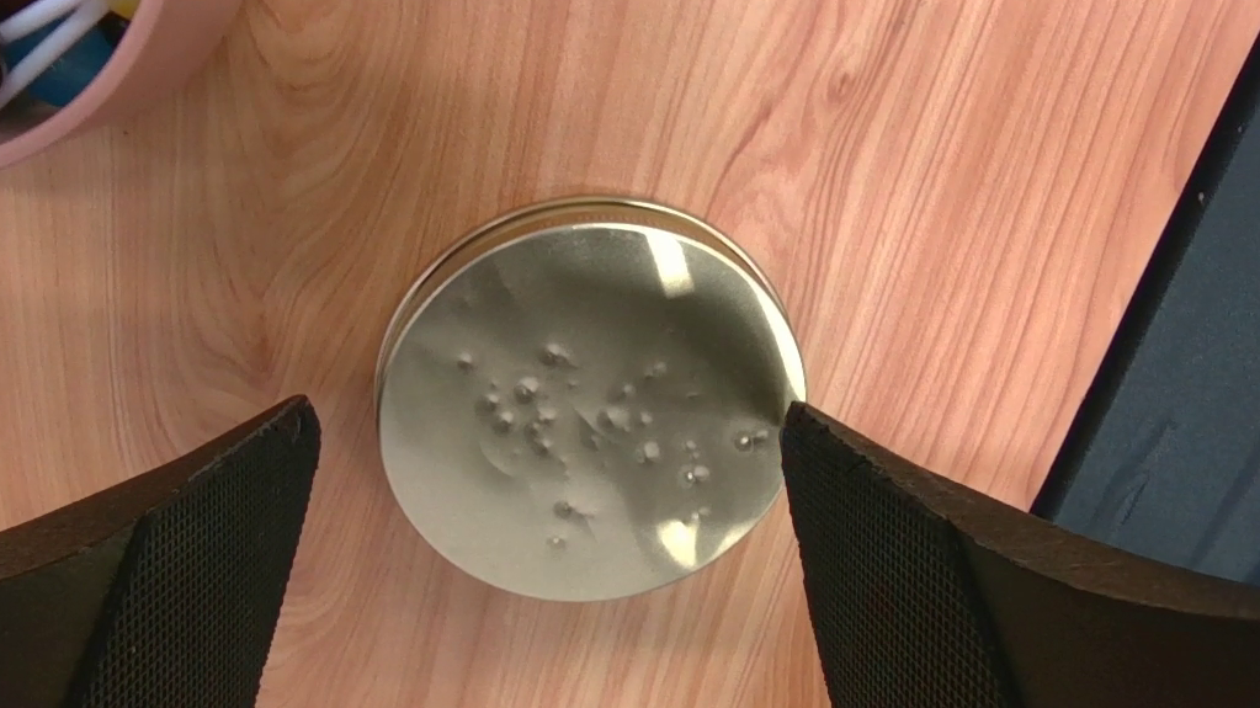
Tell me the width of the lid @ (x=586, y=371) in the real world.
Roughly 8 cm.
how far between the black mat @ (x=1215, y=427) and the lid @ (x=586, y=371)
Roughly 14 cm.
